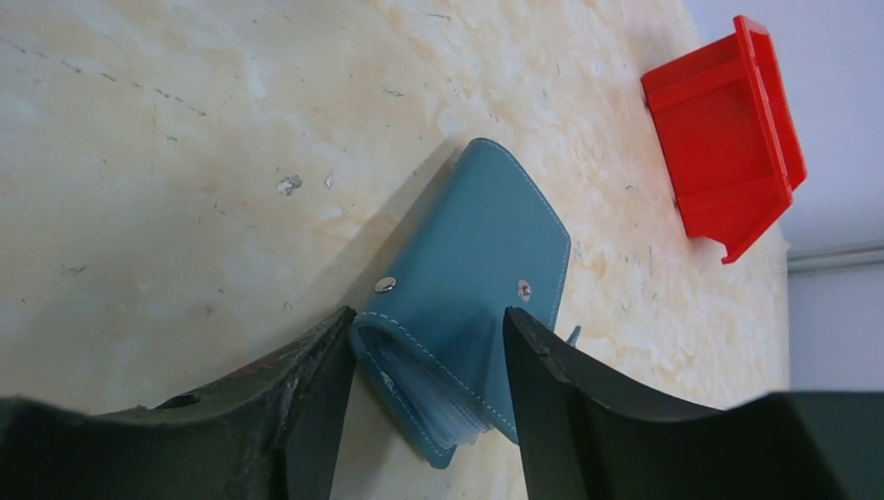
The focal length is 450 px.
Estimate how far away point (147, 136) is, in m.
0.121
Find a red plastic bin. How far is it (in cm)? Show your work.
Position in the image: (713, 93)
Opposite edges: (702, 48), (758, 237)
Apparent span = sqrt((758 - 702)^2 + (237 - 48)^2) = 197 px
Real span ≈ 15.2 cm
Depth = focal length * real span / apparent span = 450 * 15.2 / 197 = 34.7 cm
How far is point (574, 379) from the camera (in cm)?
8.6
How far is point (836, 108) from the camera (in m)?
0.548
